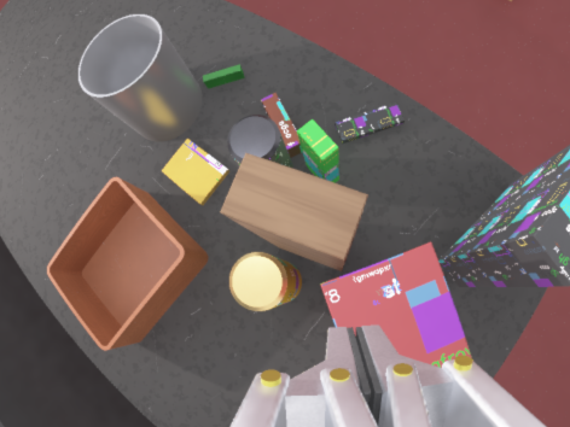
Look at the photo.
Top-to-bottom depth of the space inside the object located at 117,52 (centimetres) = 14
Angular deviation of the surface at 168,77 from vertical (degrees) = 1
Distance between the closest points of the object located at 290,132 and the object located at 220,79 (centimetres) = 7
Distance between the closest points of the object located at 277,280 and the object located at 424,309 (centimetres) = 3
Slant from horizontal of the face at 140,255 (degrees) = 0
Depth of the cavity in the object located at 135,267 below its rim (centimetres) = 7
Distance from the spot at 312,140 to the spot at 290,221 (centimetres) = 15
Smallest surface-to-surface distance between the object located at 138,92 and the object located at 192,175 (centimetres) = 2
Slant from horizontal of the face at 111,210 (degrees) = 90
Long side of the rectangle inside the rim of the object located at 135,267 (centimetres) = 16
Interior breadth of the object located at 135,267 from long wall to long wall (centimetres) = 14
